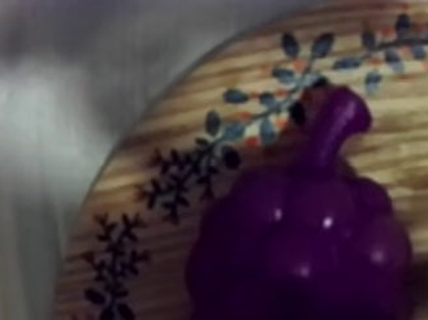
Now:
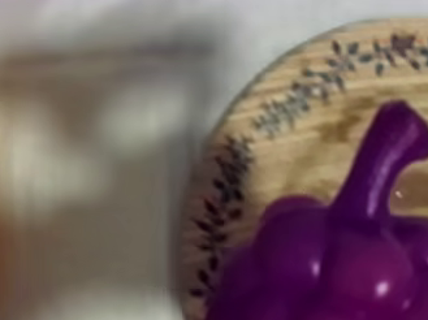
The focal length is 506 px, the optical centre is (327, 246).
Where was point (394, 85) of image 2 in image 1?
[400, 111]
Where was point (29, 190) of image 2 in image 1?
out of view
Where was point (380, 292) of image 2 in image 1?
moved
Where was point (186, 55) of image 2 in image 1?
[42, 72]
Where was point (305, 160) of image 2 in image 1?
hidden
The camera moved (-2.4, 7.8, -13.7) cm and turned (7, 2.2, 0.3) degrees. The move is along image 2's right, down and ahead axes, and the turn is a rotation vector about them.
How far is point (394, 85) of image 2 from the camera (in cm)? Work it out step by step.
Match in image 1: (400, 111)
Lens distortion: too large to triangulate
Depth: about 31.2 cm
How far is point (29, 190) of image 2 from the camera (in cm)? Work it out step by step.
Match in image 1: out of view, so can't triangulate
Depth: about 29.5 cm
